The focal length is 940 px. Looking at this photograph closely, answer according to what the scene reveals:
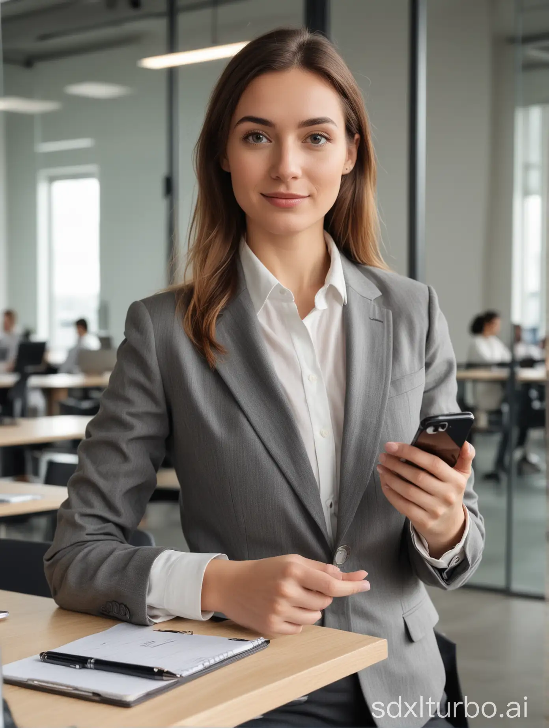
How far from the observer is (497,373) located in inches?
197

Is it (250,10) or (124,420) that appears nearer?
(124,420)

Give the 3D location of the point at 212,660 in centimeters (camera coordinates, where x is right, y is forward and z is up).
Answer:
(-8, 115, -36)

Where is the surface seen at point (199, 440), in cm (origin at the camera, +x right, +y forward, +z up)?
(-12, 152, -12)

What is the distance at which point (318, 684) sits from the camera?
1.16m

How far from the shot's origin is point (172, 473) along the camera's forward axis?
4.59 m

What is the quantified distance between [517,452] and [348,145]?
3.59m

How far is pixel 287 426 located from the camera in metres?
1.50

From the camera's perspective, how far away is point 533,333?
16.0 ft

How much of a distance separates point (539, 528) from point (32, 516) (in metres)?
3.08

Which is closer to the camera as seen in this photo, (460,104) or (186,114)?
(460,104)

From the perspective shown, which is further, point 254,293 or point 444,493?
point 254,293

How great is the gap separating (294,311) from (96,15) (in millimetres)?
6096

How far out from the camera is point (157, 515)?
6.80 metres

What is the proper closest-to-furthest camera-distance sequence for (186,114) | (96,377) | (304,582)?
(304,582) → (186,114) → (96,377)

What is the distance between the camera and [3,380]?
787cm

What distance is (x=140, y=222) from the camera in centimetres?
680

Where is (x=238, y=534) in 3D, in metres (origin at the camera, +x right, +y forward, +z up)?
(-0.06, 1.51, -0.28)

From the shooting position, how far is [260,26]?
5.52m

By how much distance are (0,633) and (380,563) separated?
595 mm

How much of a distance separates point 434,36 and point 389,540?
4009 millimetres

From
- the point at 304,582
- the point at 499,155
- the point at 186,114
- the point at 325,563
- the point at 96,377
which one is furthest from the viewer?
the point at 96,377

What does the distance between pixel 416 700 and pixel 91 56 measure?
651 cm
